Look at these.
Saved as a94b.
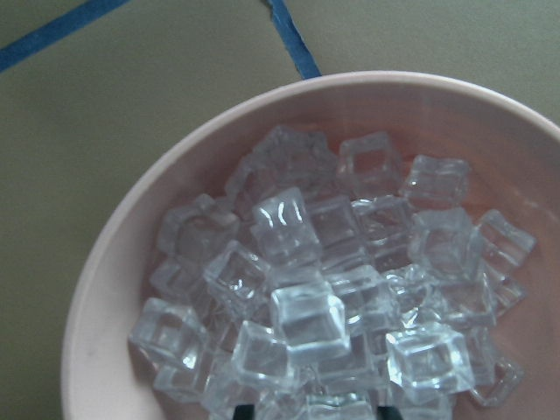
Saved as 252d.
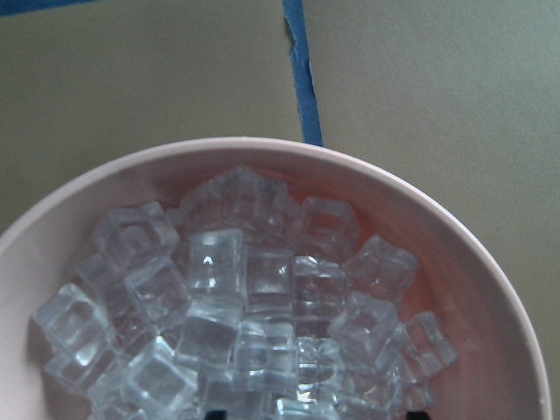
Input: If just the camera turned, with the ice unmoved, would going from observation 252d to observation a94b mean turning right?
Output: no
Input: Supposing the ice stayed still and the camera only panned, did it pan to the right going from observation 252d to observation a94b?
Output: no
